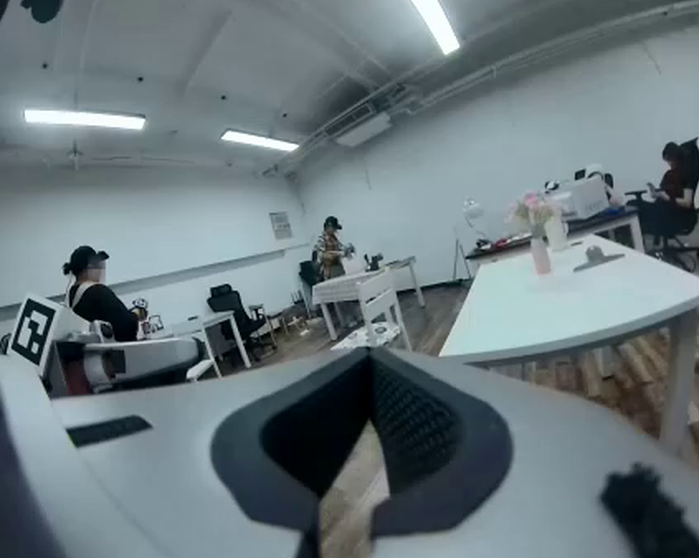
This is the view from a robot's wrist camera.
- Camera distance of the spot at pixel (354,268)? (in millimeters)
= 3242
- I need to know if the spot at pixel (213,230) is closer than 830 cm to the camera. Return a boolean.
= True
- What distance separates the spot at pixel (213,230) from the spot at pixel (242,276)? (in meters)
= 0.922
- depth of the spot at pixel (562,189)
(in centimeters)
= 131.0
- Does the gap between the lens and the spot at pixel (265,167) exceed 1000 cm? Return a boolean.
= False
